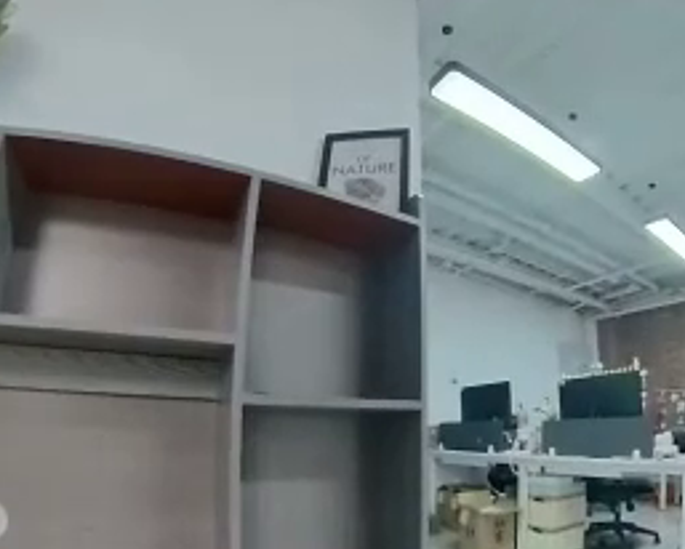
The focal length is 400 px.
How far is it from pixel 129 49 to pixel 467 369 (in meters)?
4.094

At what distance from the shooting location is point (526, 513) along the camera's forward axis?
2.447 meters

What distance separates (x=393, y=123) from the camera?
869 millimetres

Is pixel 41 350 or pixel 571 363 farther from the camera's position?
pixel 571 363

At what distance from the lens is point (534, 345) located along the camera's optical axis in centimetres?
458.5

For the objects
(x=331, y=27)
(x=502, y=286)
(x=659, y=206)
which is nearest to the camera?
(x=331, y=27)

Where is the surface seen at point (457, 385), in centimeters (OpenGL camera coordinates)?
(120.5, -114.2, -399.6)

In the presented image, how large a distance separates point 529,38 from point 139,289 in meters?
2.379

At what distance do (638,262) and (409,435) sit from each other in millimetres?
4824

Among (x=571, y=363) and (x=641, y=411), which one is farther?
(x=571, y=363)

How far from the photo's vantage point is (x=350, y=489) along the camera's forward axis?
22.65 inches

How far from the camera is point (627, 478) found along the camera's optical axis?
2.469 metres

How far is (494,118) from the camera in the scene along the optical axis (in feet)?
6.643

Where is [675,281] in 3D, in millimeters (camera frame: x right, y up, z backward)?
(4197, 148, -4175)

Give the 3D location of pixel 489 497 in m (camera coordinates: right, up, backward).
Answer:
(1.196, -1.806, -2.799)

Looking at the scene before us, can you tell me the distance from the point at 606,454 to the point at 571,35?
8.225 feet

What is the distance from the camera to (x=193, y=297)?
58.9cm

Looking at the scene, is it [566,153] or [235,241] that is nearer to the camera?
[235,241]

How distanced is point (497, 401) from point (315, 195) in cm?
308.5

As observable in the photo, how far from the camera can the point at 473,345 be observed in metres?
4.245

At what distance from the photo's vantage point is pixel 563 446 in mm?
2314

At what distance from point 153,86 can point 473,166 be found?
282.9 centimetres

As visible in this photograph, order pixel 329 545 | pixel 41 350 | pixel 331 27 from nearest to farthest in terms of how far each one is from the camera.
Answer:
pixel 41 350, pixel 329 545, pixel 331 27
